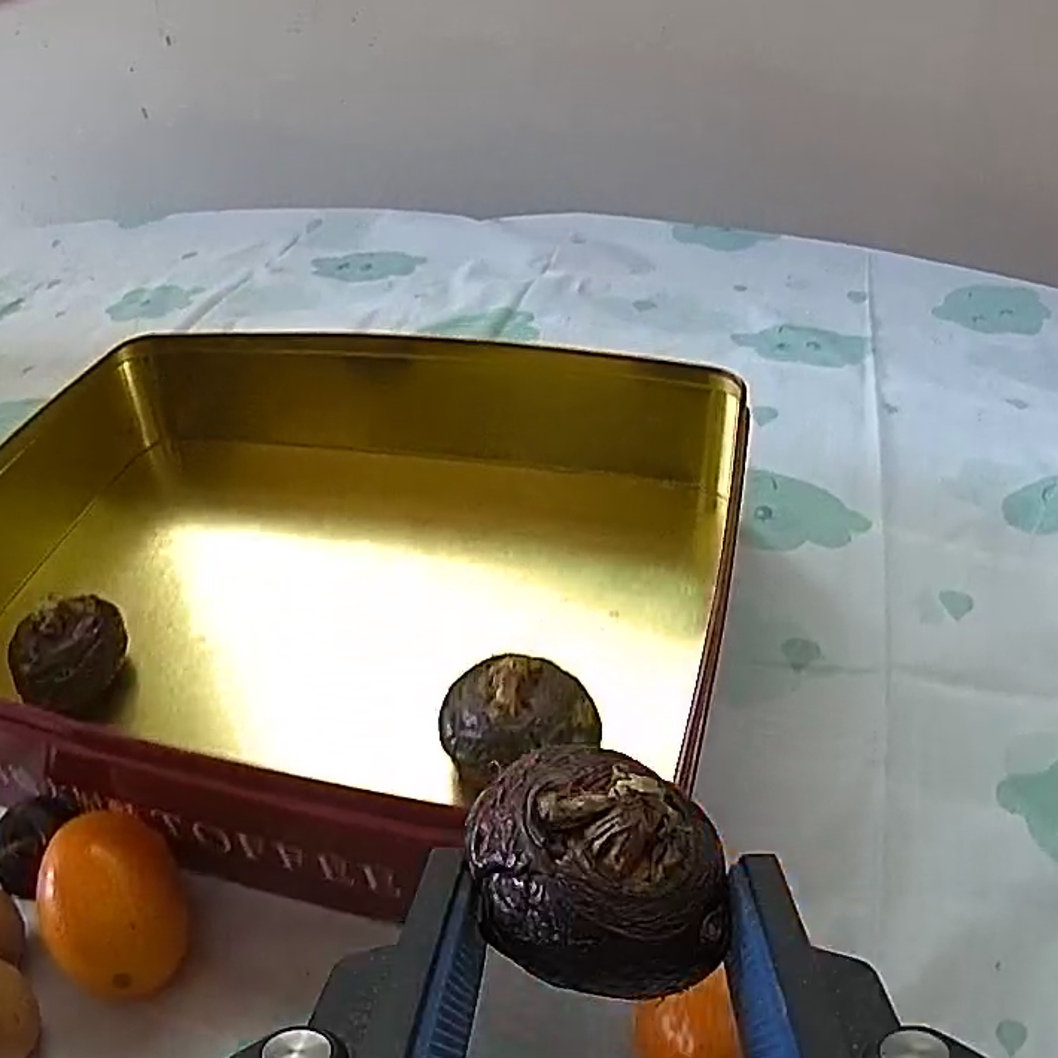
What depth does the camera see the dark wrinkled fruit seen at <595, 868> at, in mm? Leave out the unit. 107
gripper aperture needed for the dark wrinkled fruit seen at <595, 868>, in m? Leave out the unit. 0.032
